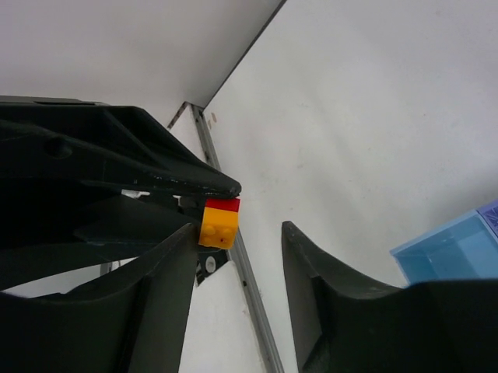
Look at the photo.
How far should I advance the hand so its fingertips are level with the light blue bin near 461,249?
5.9 cm

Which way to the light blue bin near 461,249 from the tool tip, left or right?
right

